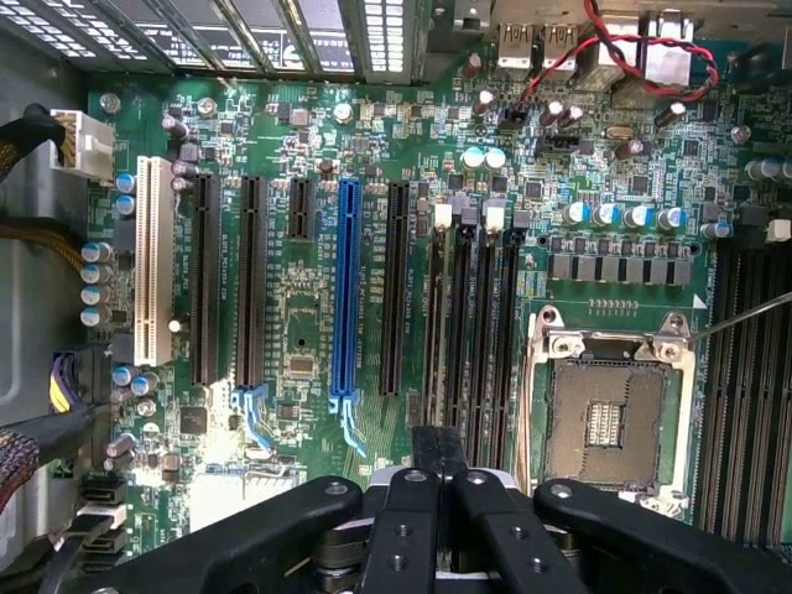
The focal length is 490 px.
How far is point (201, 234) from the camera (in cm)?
20.0
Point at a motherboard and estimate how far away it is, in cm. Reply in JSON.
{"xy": [344, 266], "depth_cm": 20.2}
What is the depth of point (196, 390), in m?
0.21
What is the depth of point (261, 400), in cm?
21.2
